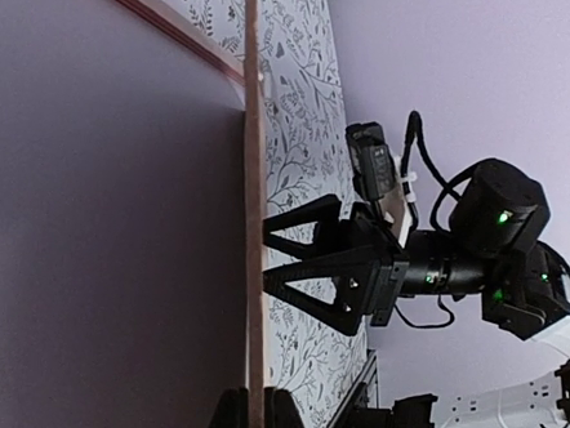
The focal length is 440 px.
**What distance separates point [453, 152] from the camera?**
75.2 centimeters

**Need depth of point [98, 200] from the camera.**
23.1 centimeters

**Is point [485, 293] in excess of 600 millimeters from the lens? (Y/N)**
N

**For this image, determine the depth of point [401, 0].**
76.3 centimeters

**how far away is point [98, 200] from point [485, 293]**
32.1 centimeters

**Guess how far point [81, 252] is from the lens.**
21.7 centimeters

